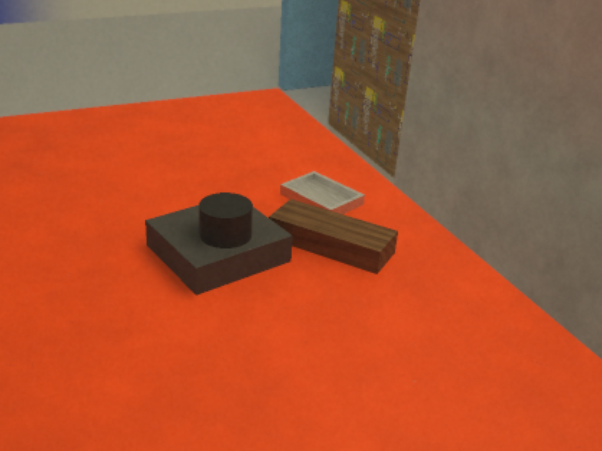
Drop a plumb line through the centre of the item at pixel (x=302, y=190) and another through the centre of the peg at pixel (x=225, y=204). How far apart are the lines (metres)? 0.173 m
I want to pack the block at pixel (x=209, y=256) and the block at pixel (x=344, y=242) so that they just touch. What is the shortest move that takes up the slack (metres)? 0.006 m
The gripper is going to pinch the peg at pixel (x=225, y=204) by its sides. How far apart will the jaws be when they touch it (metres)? 0.051 m
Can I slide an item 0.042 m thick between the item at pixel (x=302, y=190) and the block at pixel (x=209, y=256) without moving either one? yes
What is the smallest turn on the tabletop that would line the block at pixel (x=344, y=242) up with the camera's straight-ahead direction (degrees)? 64 degrees
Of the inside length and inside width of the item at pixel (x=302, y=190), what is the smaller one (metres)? 0.047 m
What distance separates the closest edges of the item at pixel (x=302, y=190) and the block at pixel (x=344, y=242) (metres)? 0.025 m
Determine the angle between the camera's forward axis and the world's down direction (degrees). 60 degrees
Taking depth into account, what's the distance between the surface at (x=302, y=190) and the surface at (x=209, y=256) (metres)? 0.215 m
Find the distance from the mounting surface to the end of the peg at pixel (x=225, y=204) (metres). 0.033 m
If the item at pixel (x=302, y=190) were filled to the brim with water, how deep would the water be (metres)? 0.008 m
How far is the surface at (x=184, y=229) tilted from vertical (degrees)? 90 degrees
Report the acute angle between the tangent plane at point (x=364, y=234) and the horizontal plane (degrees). 0 degrees
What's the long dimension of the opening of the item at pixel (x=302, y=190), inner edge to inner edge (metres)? 0.071 m
